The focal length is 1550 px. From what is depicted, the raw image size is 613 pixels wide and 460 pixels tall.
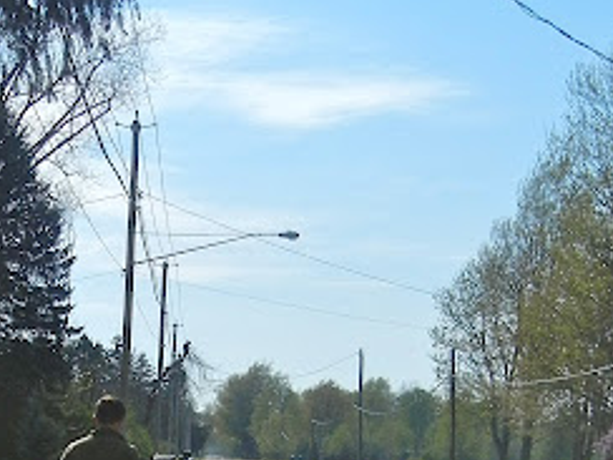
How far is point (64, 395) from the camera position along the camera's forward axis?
6005 centimetres

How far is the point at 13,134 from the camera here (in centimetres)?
5516

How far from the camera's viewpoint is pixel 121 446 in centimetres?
1103

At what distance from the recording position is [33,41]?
8.92 m

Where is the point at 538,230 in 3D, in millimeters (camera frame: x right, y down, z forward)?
(11356, -2, 76771)

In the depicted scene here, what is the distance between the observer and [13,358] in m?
56.3

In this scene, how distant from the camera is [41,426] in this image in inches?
2165

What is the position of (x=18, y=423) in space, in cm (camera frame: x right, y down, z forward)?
(-1024, 689, 5478)

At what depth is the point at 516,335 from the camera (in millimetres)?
77314

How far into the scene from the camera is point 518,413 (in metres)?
73.6

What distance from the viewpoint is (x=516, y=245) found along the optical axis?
8018cm

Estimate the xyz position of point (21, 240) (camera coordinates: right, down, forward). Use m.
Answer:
(-10.90, 0.39, 58.79)
